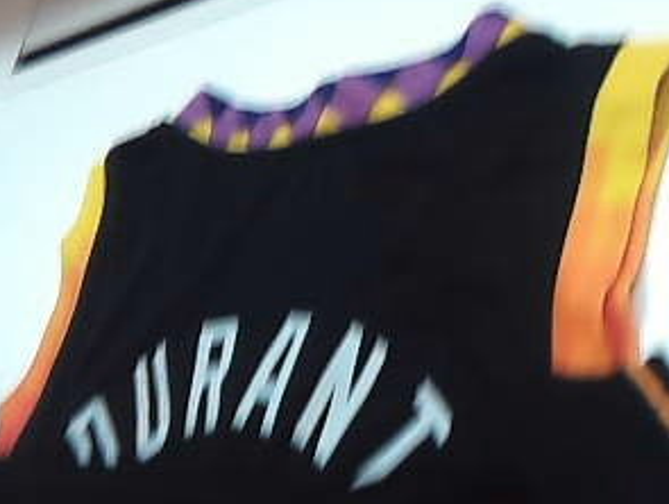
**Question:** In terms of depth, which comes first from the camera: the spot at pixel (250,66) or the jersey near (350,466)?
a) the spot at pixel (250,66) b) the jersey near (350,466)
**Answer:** b

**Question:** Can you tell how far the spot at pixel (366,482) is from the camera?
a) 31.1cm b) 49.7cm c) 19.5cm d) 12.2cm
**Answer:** a

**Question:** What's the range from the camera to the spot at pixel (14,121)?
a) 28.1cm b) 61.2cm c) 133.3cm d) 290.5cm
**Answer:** b

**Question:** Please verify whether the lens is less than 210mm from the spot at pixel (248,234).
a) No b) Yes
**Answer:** a

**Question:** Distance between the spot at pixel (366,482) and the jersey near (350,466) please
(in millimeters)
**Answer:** 11mm

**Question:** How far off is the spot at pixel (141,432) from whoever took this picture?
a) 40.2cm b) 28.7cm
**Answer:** a

